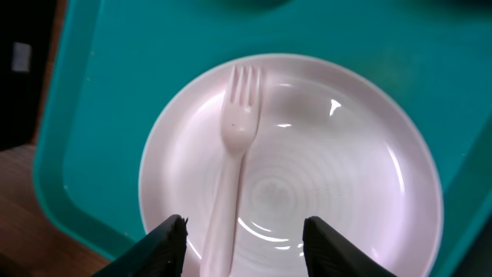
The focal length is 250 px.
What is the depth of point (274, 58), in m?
0.146
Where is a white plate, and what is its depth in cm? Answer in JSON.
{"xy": [339, 162], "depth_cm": 15.4}
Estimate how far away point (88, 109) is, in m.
0.207
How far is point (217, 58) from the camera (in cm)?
17.5
